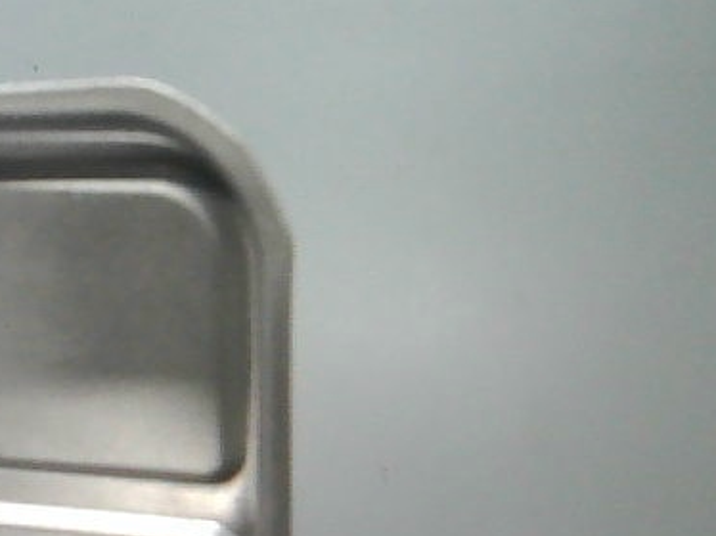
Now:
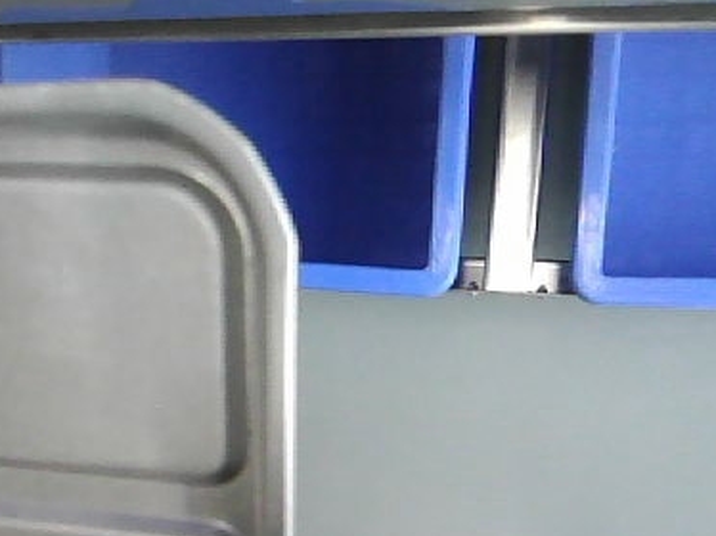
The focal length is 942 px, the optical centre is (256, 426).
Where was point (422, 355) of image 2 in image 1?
[424, 355]
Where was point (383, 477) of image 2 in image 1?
[385, 478]
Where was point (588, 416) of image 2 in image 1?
[591, 417]
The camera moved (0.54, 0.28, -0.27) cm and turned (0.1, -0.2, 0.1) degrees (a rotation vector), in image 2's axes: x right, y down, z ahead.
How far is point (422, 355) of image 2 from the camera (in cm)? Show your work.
Match in image 1: (424, 355)
Lens distortion: small
Without the rotation = (424, 355) rotated by (-0.1, 0.2, -0.1) degrees = (427, 356)
Parallax in x = 427 - 422 = 5 px, too small to triangulate
Depth ≈ 96.4 cm
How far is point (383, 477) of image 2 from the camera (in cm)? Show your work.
Match in image 1: (385, 478)
Lens distortion: small
Without the rotation = (385, 478) rotated by (-0.1, 0.2, -0.1) degrees = (388, 479)
Parallax in x = 388 - 383 = 5 px, too small to triangulate
Depth ≈ 98.0 cm
